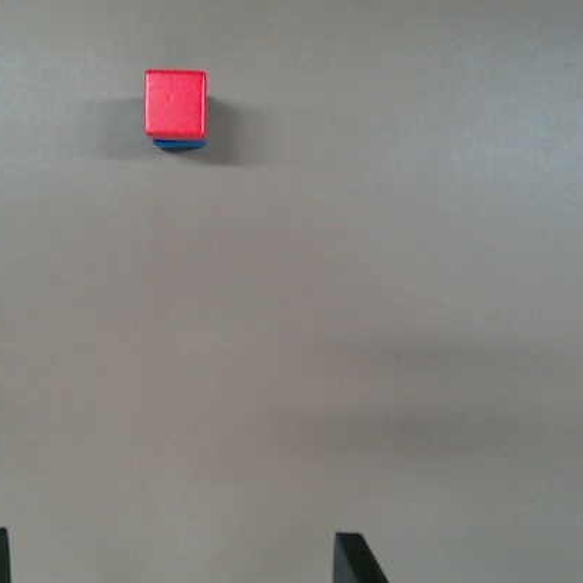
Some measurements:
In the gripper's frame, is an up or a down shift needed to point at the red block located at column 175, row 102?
You'd move up.
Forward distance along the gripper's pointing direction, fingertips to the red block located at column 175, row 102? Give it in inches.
Around 12.6 in forward.
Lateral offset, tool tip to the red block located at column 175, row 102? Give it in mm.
18 mm to the left or so.
